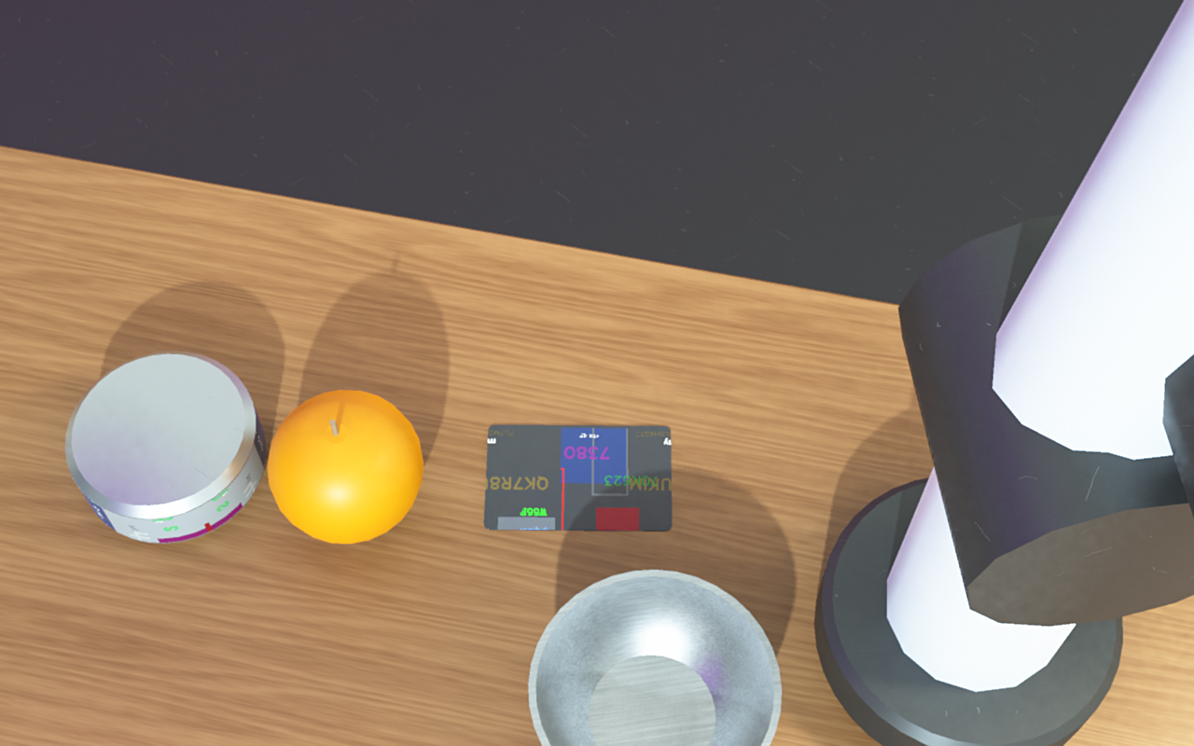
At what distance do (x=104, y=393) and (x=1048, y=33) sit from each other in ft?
4.278

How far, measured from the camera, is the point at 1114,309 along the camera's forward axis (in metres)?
0.426

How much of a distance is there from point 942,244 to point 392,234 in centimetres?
91.6

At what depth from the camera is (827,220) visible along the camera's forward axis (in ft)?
5.307

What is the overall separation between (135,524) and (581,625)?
20.2cm

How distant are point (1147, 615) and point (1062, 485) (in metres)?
0.265

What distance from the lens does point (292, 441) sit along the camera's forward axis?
683 millimetres

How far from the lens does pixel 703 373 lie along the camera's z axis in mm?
767

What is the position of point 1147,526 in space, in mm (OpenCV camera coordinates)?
(164, 46, 475)

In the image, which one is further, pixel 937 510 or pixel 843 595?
pixel 843 595

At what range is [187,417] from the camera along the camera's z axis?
71.5 cm

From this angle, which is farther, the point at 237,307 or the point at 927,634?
the point at 237,307

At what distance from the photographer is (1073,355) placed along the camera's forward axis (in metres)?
0.450

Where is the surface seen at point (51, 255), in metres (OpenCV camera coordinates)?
(-0.274, -0.059, 0.801)

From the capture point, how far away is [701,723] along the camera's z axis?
0.677m

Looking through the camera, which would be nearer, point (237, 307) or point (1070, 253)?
point (1070, 253)

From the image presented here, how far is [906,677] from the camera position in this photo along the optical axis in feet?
2.150
